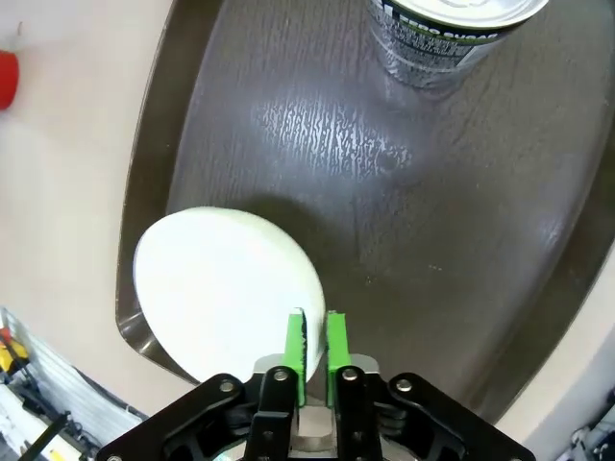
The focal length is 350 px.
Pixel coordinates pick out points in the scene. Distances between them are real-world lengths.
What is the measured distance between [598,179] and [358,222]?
153mm

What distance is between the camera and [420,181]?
185mm

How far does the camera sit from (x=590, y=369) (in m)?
1.088

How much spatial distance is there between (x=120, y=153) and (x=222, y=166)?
8.8cm

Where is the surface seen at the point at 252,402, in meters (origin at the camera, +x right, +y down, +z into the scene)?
(-0.017, 0.048, 0.093)

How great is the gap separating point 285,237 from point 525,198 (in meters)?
0.137

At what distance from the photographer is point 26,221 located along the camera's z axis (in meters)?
0.273

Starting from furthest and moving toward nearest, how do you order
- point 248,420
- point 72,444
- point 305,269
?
point 72,444, point 305,269, point 248,420

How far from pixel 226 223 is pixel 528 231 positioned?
0.167 meters

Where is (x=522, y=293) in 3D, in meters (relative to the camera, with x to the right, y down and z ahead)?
(0.132, 0.035, 0.190)

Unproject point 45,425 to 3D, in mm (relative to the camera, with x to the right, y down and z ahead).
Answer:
(-701, 494, 625)

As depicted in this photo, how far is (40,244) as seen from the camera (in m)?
0.275

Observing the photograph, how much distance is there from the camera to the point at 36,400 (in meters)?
0.589

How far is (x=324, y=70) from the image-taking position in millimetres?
177

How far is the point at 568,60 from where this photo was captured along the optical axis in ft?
0.468

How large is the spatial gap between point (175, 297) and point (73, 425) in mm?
709

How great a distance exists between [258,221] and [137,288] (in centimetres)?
8.6

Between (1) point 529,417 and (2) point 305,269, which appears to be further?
(1) point 529,417

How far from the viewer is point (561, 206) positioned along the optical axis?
16.9cm

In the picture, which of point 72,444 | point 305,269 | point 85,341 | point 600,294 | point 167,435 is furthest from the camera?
point 72,444

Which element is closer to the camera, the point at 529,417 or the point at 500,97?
the point at 500,97

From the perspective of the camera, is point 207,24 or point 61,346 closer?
point 207,24

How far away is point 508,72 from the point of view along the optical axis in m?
0.155
